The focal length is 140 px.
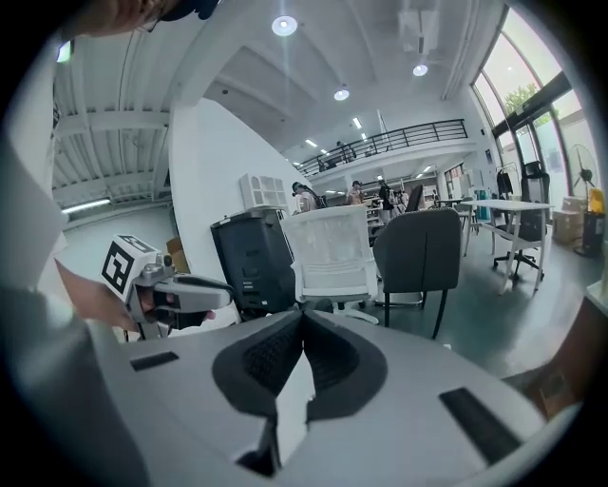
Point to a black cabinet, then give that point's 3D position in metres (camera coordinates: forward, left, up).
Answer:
(251, 262), at (1.137, 0.429, -0.179)

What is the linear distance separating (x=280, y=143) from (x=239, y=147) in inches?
154.12

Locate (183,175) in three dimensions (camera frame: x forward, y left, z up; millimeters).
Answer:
(943, 1011, 557)

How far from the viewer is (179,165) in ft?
2.948

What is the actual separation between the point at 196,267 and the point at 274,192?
2236 millimetres

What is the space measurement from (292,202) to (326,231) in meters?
3.016

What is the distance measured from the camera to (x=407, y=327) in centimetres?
80.3

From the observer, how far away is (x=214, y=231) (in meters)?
1.165

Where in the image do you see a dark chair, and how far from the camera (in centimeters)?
(418, 252), 50.7 centimeters

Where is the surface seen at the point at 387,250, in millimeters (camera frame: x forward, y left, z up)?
(576, -367, -41)

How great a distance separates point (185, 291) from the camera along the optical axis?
14.3cm

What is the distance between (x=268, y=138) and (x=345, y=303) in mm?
6860

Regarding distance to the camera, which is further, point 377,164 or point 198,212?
point 377,164

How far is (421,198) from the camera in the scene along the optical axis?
2.681 feet

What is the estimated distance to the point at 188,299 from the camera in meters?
0.144

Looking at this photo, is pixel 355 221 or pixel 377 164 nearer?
pixel 355 221

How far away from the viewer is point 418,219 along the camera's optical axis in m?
0.462

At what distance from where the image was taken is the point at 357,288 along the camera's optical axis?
73.2 centimetres

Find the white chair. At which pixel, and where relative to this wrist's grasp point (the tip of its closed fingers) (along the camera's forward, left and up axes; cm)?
(332, 252), offset (66.3, -16.8, -0.8)
